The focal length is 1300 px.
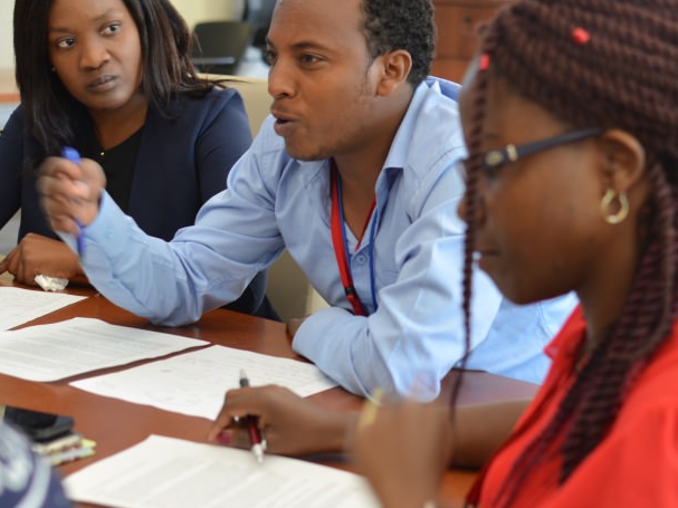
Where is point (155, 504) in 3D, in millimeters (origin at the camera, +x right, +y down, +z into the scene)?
(-192, 262, 1365)

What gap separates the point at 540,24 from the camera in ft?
3.83

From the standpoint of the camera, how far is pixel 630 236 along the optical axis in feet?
3.82

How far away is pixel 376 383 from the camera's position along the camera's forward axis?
1752 millimetres

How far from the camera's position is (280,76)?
2035 millimetres

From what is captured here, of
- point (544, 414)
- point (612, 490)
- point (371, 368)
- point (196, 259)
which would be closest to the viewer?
point (612, 490)

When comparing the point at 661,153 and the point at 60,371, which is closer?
the point at 661,153

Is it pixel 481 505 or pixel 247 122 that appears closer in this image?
pixel 481 505

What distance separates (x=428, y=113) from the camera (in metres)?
2.04

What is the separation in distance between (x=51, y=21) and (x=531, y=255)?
5.59ft

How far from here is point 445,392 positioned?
179 centimetres

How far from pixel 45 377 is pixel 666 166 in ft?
3.15

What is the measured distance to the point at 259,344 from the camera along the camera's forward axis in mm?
2014

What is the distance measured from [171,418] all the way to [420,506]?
1.85 feet

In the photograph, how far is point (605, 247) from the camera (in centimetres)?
117

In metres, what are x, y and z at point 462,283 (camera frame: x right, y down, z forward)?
(0.12, 0.03, 1.30)

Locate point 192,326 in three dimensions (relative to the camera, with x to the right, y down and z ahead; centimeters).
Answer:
(-24, 12, 213)

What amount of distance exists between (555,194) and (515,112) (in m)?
0.08

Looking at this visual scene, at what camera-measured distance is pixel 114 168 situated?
270 cm

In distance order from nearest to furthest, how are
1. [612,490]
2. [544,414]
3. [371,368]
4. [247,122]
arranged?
1. [612,490]
2. [544,414]
3. [371,368]
4. [247,122]

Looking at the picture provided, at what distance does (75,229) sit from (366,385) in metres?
0.55

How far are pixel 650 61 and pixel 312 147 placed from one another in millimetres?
958
